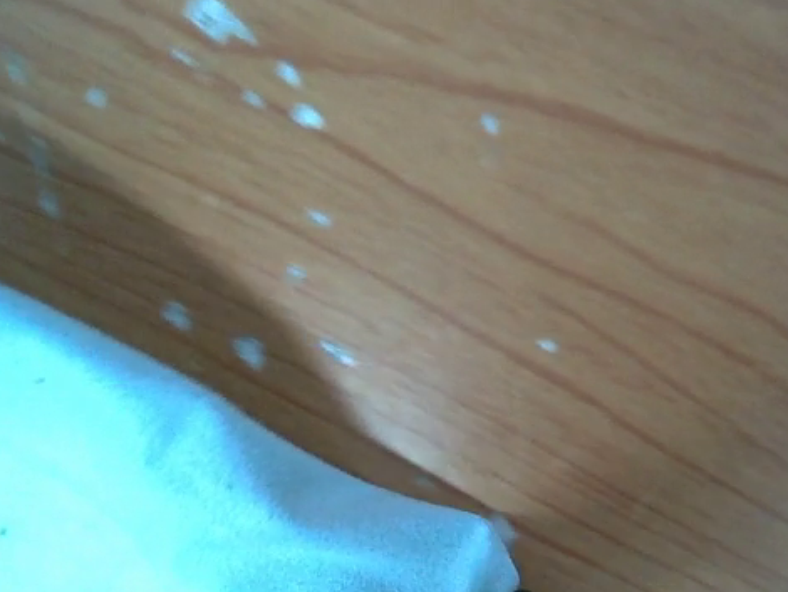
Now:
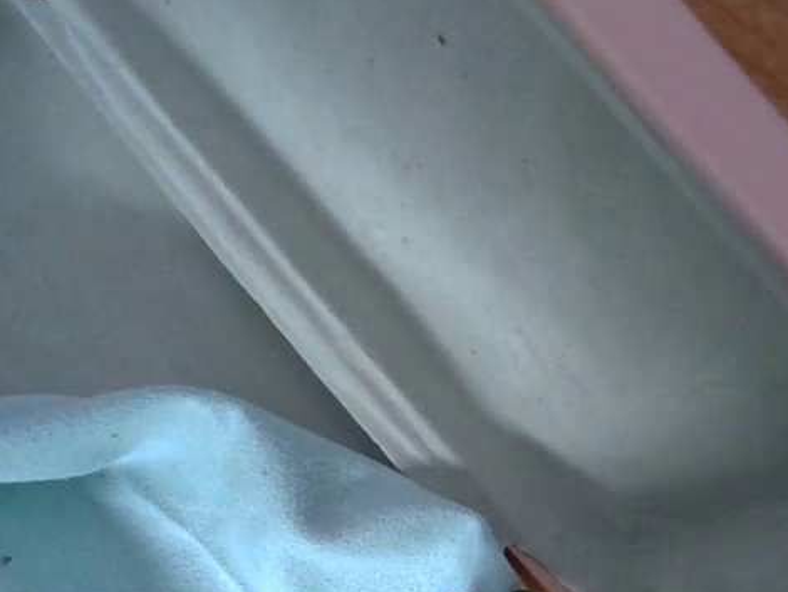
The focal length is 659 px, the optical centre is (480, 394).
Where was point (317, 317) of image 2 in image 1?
out of view
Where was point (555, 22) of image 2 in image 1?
out of view
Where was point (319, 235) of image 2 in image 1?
out of view
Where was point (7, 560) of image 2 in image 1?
out of view
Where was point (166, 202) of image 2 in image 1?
out of view
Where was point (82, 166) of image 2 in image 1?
out of view
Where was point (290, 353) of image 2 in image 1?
out of view
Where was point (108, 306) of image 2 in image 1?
out of view
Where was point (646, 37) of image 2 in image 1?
out of view
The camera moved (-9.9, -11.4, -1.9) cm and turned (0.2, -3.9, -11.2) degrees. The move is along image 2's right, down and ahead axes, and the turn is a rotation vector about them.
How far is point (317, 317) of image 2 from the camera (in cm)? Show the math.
Same point in image 1: out of view, so can't triangulate
Estimated depth ≈ 9.8 cm
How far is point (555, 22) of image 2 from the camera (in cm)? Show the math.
Same point in image 1: out of view, so can't triangulate
Estimated depth ≈ 7.4 cm
